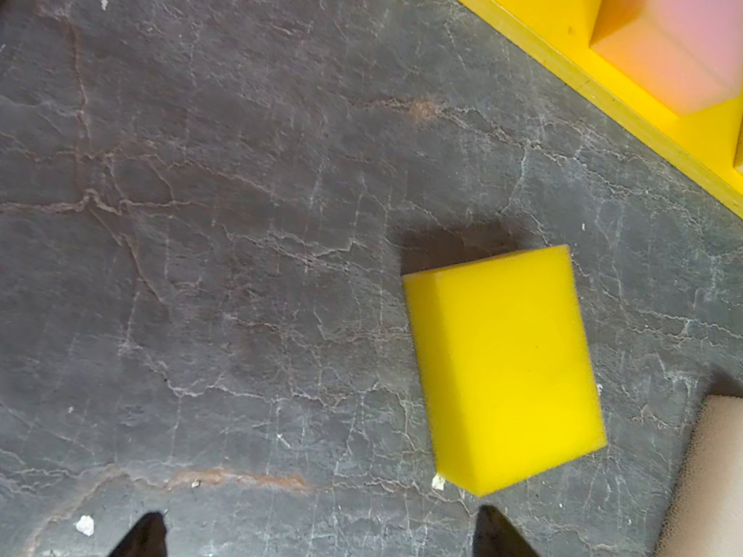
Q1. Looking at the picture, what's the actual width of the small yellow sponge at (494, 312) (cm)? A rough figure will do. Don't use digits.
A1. seven centimetres

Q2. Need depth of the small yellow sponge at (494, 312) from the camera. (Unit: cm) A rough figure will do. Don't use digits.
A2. nineteen centimetres

